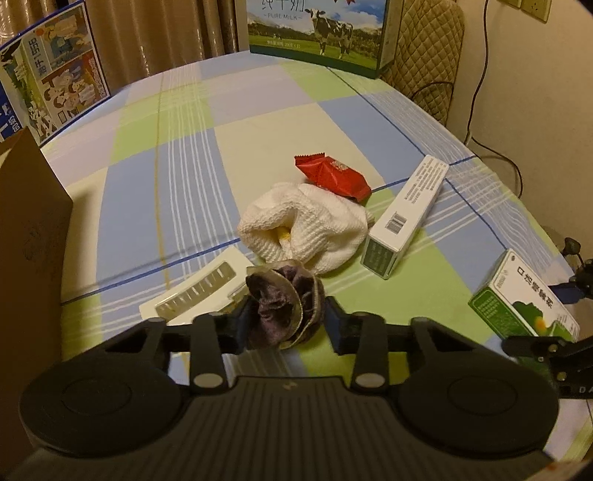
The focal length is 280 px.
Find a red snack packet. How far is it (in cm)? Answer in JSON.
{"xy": [333, 178], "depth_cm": 22.6}
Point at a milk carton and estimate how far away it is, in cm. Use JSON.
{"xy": [319, 32], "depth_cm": 37.8}
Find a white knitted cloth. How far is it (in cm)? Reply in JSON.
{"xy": [308, 230], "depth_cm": 17.3}
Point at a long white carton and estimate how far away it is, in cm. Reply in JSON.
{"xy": [403, 219], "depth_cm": 18.7}
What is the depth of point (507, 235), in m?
0.220
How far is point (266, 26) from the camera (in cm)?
41.2
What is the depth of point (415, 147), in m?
0.296
